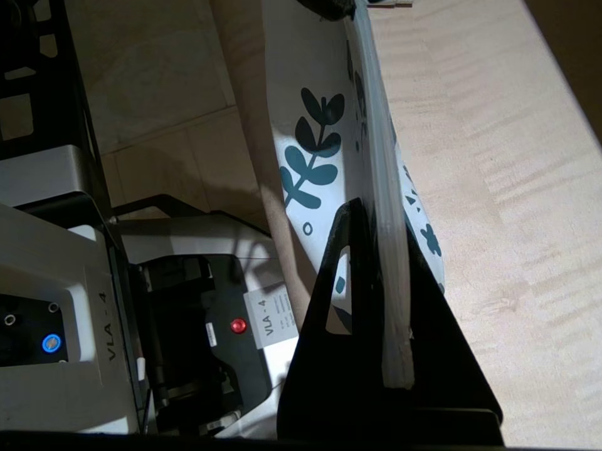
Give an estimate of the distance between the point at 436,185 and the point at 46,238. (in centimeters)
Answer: Just about 28.2 centimeters.
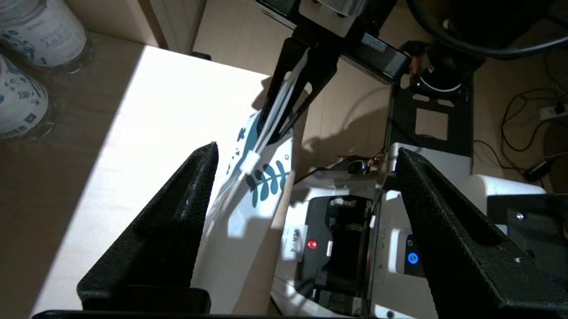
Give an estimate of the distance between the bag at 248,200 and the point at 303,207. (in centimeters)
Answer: Just about 63.3 centimeters.
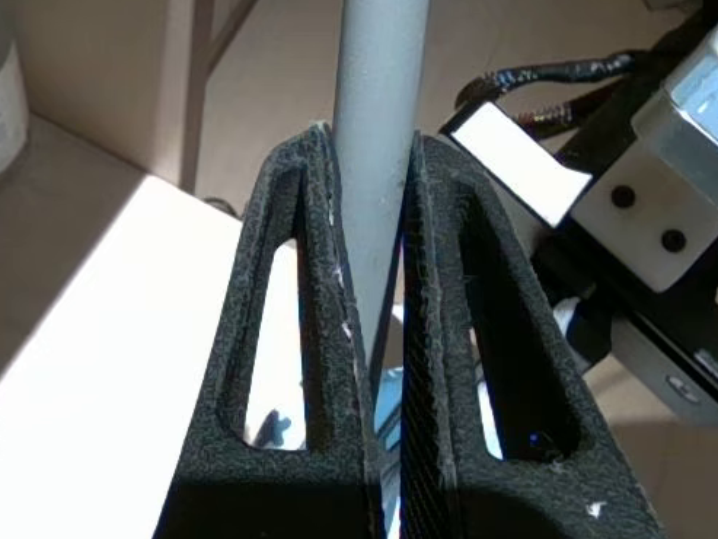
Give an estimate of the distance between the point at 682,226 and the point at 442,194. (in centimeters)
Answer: Just about 14.1 centimeters.
